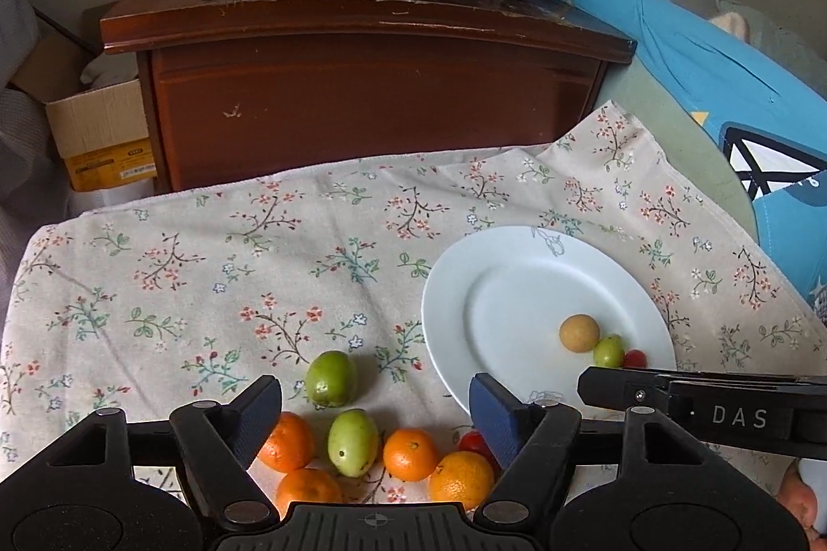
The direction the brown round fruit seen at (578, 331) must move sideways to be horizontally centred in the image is left.
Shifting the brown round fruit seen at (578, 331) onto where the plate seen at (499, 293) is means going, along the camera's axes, 47 millimetres to the left, 25 millimetres up and 41 millimetres forward.
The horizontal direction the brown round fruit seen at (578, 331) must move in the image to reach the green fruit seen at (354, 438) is left.
